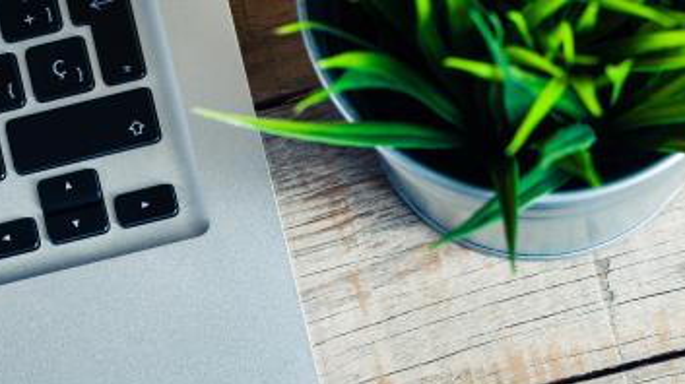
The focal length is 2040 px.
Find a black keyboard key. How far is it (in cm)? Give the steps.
Position in the image: (84, 130)
Edge pixels: (12, 148), (154, 113)
Size in the image = sqrt((154 - 12)^2 + (148 - 113)^2) = 146 px
Actual size ≈ 4.0 cm
Distance = focal length * actual size / size in the image = 2040 * 4.0 / 146 = 55.9 cm
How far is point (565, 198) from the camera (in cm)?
50.0
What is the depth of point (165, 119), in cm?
56.5
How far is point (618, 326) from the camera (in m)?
0.596
